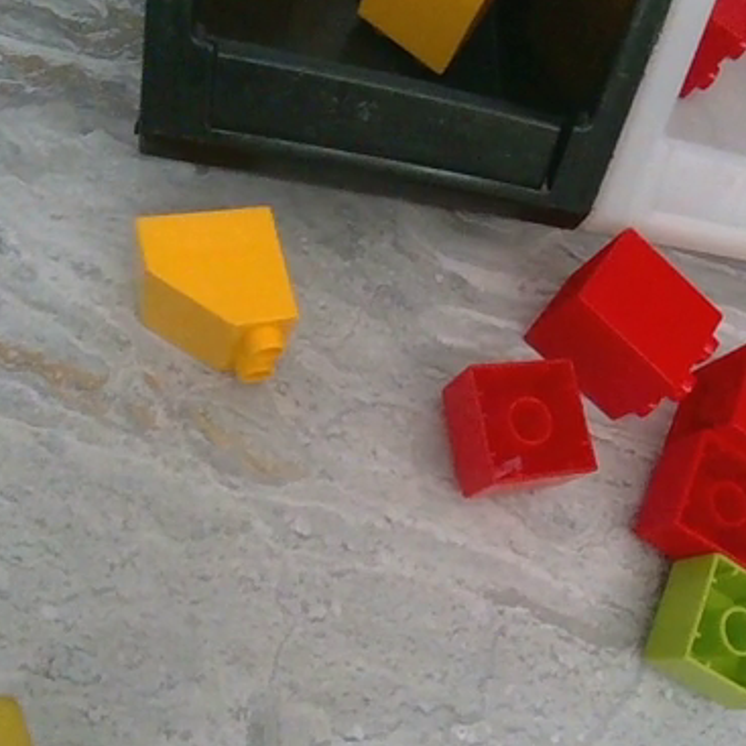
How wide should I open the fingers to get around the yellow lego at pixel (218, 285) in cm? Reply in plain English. roughly 3.8 centimetres
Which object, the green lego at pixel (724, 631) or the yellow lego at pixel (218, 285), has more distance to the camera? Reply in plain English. That's the green lego.
